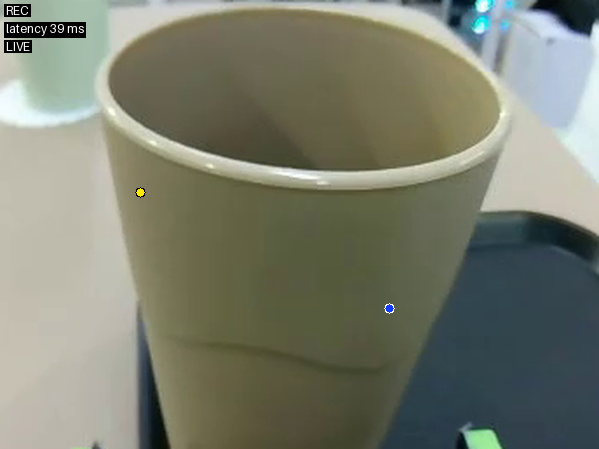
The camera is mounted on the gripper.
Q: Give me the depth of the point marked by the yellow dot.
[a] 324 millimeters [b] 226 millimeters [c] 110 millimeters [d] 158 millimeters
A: c
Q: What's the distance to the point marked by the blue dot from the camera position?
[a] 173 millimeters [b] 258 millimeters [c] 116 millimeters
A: c
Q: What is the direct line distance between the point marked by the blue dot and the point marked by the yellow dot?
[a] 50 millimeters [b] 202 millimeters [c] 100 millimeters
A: a
